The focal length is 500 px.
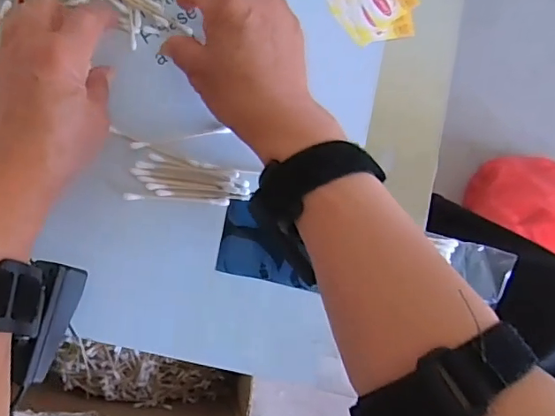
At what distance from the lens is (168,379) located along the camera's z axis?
72.0cm

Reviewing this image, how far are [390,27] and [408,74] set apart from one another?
0.04m

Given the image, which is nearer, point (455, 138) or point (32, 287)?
point (32, 287)

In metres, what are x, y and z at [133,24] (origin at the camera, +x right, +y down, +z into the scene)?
(-0.105, -0.134, 0.349)

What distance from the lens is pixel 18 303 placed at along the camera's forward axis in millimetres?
245

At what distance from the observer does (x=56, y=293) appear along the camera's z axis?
0.29m

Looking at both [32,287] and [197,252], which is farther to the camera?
[197,252]

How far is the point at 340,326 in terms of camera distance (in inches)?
10.38

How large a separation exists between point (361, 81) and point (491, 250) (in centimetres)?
15.7

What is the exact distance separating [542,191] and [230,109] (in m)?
0.64

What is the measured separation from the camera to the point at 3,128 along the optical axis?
26.1 centimetres

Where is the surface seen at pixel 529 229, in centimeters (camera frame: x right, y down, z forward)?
(34.8, 2.7, 75.3)

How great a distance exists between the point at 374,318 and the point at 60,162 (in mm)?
186

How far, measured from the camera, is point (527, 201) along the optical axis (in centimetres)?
77.9

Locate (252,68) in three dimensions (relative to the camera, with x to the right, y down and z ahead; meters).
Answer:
(-0.015, -0.079, 0.281)

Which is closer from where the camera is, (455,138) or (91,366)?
(91,366)

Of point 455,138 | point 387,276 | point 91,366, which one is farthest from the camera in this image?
point 455,138

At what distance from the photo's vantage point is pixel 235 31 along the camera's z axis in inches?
11.14

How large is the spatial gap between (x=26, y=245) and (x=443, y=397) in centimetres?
21.2

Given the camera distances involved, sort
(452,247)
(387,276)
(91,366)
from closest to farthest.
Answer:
(387,276)
(452,247)
(91,366)

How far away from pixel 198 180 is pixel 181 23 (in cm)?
11.8

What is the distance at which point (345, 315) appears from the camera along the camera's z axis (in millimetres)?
261

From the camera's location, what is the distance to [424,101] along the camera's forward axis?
405 millimetres
